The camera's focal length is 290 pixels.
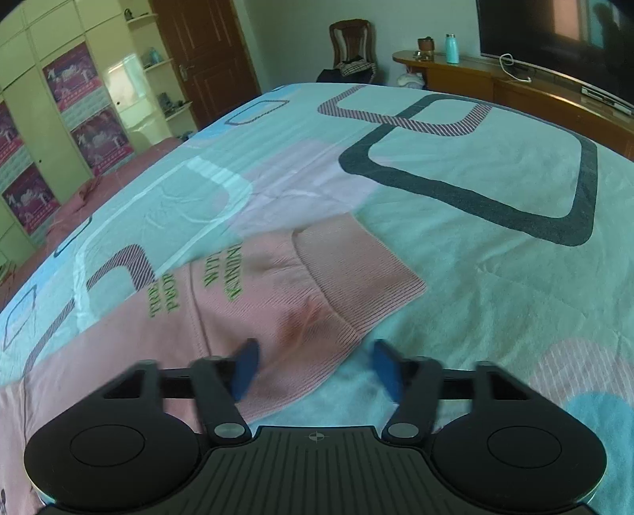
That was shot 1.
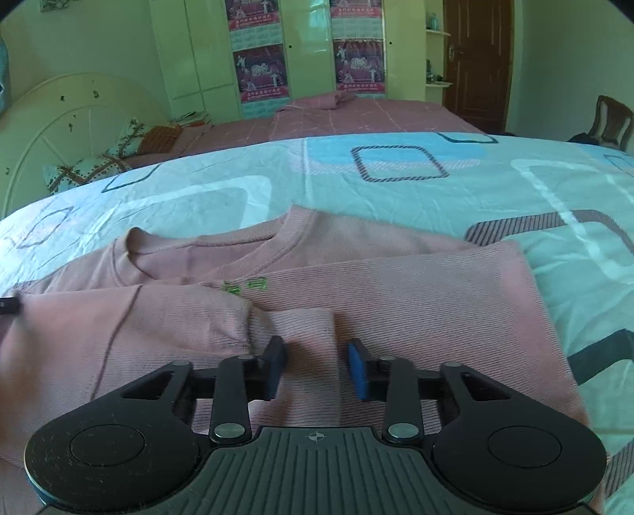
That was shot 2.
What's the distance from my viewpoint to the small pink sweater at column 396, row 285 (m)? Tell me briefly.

About 0.187 m from the camera.

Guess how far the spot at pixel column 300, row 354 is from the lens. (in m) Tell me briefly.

Roughly 0.146 m.

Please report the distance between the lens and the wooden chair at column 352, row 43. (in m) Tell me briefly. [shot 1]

The depth is 1.649 m.

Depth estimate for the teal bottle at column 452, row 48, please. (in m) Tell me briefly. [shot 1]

The teal bottle at column 452, row 48 sits about 0.997 m away.

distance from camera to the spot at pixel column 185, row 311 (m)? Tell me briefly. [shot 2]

About 0.174 m.

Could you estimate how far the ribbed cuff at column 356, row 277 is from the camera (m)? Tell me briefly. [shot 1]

0.190 m.

